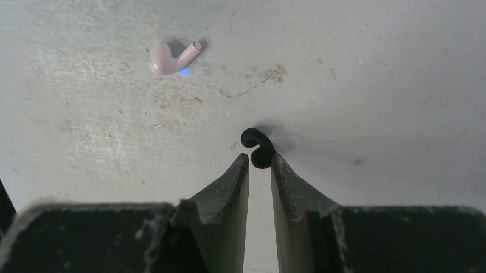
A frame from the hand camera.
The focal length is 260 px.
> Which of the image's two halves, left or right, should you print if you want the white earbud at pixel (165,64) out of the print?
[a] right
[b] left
[a]
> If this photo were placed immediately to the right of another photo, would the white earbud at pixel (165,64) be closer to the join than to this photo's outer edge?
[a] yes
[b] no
[a]
